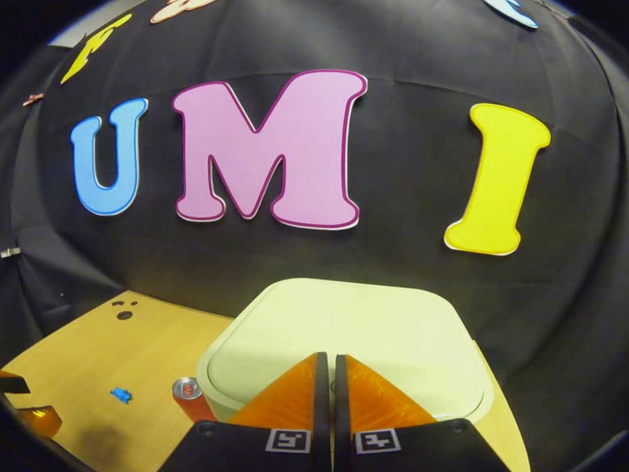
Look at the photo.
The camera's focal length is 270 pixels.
**Has point column 258, row 378 got more than 0.21m of space between it and the camera?
[a] No [b] Yes**
[a] No

**camera to the can @ column 188, row 397 distance pls
[a] 0.458m [b] 0.264m**
[b] 0.264m

**Point column 441, row 150 is how far from the camera?
[a] 0.623m [b] 2.111m [c] 0.338m [d] 1.146m**
[c] 0.338m

**Please tell me the depth of point column 351, row 276 as seen from the camera.
[a] 0.836m [b] 0.464m [c] 1.506m [d] 2.713m**
[b] 0.464m

**How far away from the viewer does point column 455, row 302 sit?
[a] 0.648m [b] 0.945m [c] 0.445m [d] 0.305m**
[c] 0.445m

**Of the two, point column 174, row 380 and point column 265, row 397, which is closest to the camera?
[a] point column 174, row 380 [b] point column 265, row 397**
[b] point column 265, row 397

**Tell me how far into the scene point column 265, row 337 sits, measured from the camera.
[a] 0.193m [b] 0.423m**
[a] 0.193m

